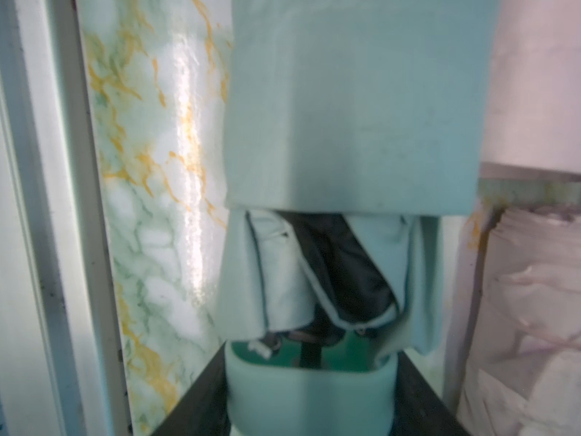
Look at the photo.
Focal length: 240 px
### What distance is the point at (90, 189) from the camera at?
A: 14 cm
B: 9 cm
B

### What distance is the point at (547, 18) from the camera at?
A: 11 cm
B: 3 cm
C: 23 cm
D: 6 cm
D

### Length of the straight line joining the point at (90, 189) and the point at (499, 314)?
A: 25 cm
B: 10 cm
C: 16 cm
C

